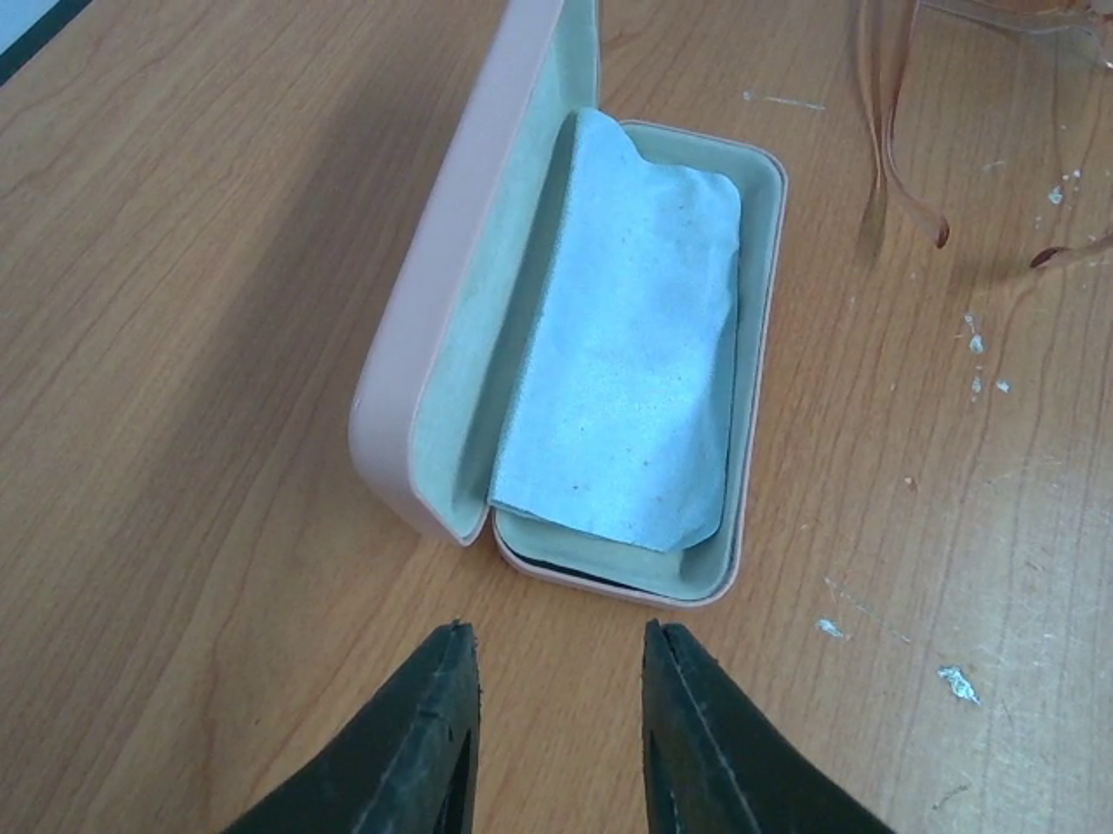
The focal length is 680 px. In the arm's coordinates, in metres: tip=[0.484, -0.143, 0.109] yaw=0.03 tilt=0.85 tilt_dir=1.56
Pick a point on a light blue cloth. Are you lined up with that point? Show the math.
Light blue cloth: at (616, 433)
Spot straight below the gripper: (544, 691)
Offset right in the picture ≈ 0.020 m
Offset up in the picture ≈ 0.071 m
Picture right, in the arm's axes = (cos(yaw), sin(yaw)) = (cos(0.03), sin(0.03)) = (1.000, 0.030)
Picture up, in the arm's axes = (-sin(yaw), cos(yaw)) = (-0.030, 1.000)
Move = offset right * picture right + offset up * picture up = 0.020 * (1.000, 0.030) + 0.071 * (-0.030, 1.000) = (0.018, 0.072) m
Target = tip + move = (0.484, -0.143) + (0.018, 0.072) = (0.502, -0.071) m
Distance to move = sqrt(0.018^2 + 0.072^2) = 0.074 m
Lined up (within 0.02 m)? 0.074 >= 0.02, so no
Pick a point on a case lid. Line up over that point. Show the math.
Case lid: at (426, 421)
Spot straight below the gripper: (544, 691)
Offset right in the picture ≈ -0.026 m
Offset up in the picture ≈ 0.049 m
Picture right, in the arm's axes = (cos(yaw), sin(yaw)) = (cos(0.03), sin(0.03)) = (1.000, 0.030)
Picture up, in the arm's axes = (-sin(yaw), cos(yaw)) = (-0.030, 1.000)
Move = offset right * picture right + offset up * picture up = -0.026 * (1.000, 0.030) + 0.049 * (-0.030, 1.000) = (-0.027, 0.048) m
Target = tip + move = (0.484, -0.143) + (-0.027, 0.048) = (0.457, -0.095) m
Distance to move = sqrt((-0.027)^2 + 0.048^2) = 0.055 m
Already lined up (within 0.02 m)? 0.055 >= 0.02, so no
